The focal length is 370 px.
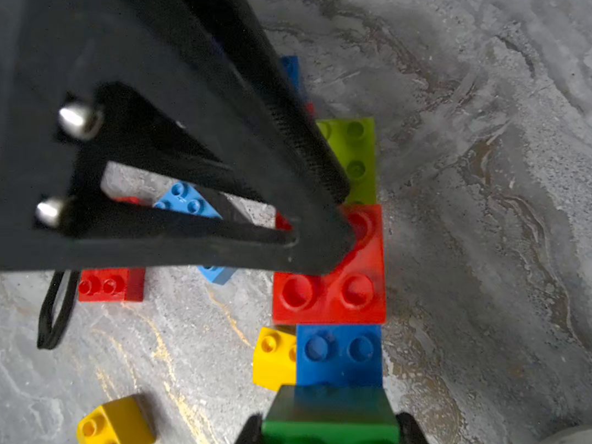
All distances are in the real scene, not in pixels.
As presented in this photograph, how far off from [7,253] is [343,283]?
0.074 meters

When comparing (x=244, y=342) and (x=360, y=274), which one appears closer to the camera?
(x=360, y=274)

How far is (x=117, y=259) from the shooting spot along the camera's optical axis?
0.089 metres

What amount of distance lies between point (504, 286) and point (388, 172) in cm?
10.0

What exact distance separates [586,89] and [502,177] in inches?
3.30

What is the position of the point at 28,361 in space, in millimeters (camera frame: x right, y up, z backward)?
(-176, -87, -263)

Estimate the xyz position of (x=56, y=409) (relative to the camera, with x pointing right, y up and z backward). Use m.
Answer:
(-0.152, -0.113, -0.252)

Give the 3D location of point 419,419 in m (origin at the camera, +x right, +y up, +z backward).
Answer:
(0.073, -0.108, -0.208)

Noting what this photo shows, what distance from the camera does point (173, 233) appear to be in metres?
0.090

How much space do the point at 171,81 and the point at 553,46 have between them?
0.938ft

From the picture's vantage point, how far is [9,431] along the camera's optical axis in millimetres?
255

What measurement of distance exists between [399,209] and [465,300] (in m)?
0.067

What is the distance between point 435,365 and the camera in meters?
0.213

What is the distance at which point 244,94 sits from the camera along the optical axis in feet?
0.250

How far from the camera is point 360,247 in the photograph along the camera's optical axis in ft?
0.336

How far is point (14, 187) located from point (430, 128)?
0.234 metres

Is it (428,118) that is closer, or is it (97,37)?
(97,37)

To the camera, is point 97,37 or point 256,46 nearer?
point 97,37

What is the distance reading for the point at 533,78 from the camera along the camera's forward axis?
0.242 m

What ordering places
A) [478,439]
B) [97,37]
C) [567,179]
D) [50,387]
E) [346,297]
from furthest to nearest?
[50,387], [567,179], [478,439], [346,297], [97,37]

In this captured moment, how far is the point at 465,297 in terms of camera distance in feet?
0.718

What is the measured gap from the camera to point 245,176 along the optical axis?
0.264 ft

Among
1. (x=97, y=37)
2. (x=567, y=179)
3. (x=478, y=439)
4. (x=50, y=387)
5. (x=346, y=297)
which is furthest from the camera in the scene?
(x=50, y=387)
